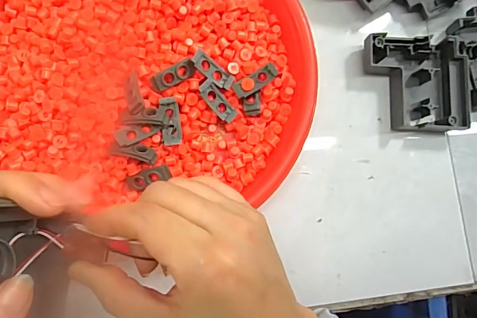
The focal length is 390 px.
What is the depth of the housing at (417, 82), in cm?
32.6
